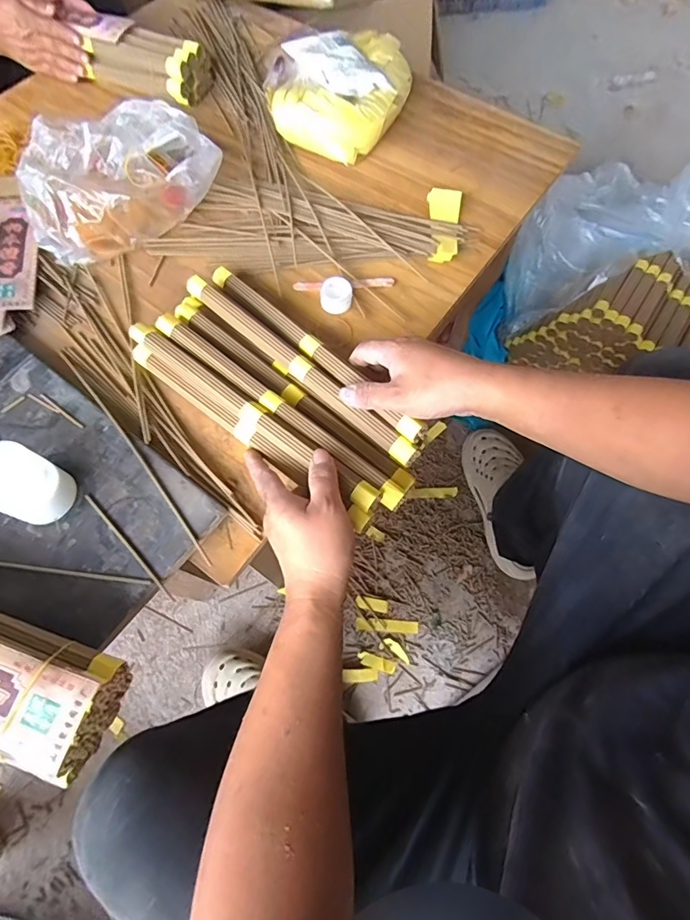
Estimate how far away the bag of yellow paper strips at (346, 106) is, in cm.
63.8
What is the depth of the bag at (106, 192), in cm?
55.9
